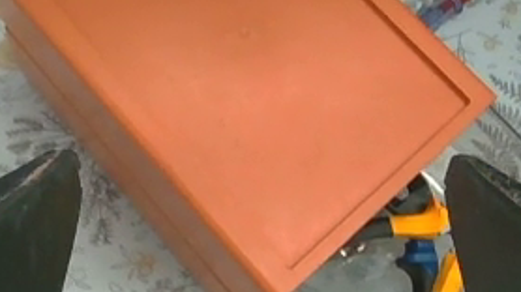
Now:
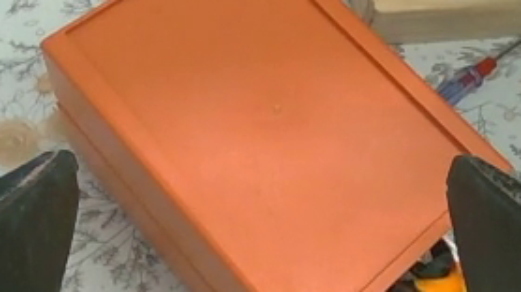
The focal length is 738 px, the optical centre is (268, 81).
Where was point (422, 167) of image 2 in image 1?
[402, 97]
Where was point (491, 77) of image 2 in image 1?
[472, 3]
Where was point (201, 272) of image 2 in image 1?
[163, 209]
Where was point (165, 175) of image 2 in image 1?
[121, 105]
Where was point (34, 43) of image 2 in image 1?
out of view
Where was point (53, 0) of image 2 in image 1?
out of view
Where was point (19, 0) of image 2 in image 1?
out of view
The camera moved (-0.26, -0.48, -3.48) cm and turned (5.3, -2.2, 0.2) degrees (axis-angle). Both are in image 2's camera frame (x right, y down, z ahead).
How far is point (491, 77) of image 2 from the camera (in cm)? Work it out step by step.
Same point in image 1: (472, 3)
Lens distortion: small
With the camera's turn undone = (472, 3) rotated by (-5.3, 2.2, -0.2) degrees = (501, 70)
Disparity in x = 501 - 491 = 10 px
Pixels from centre = 501 - 268 = 233 px
Depth = (focal length * move right - pixels from centre * move ahead) / disparity = (738 * (-0.26) - 233 * (-3.48)) / 10 = (-191.88 - (-810.84)) / 10 = 618.96 / 10 = 61.9 cm
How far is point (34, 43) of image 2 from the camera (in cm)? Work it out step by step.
Same point in image 1: out of view, so can't triangulate
Estimated depth ~ 58.8 cm
